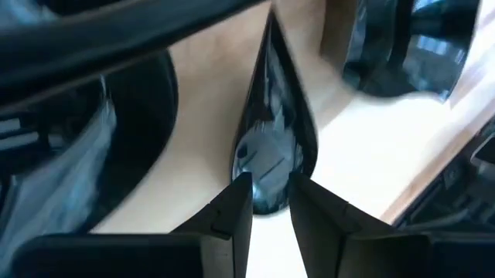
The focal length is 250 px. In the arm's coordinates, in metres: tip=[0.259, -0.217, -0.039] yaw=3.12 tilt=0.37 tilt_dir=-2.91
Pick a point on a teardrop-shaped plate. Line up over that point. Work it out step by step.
Teardrop-shaped plate: at (270, 147)
Where the gripper would land: (260, 174)
Error right in the image ≈ 0.004 m
Error up in the image ≈ 0.014 m
Image right, in the arm's axes = (cos(yaw), sin(yaw)) = (cos(3.12), sin(3.12)) = (-1.000, 0.022)
Image up, in the arm's axes = (-sin(yaw), cos(yaw)) = (-0.022, -1.000)
Move = error right × image right + error up × image up = 0.004 × (-1.000, 0.022) + 0.014 × (-0.022, -1.000) = (-0.004, -0.014) m
Goal = tip + move = (0.259, -0.217) + (-0.004, -0.014) = (0.255, -0.231) m
Length of the move = √((-0.004)² + (-0.014)²) = 0.015 m
Lined up before moving (within 0.02 m)? 0.015 < 0.02, so yes
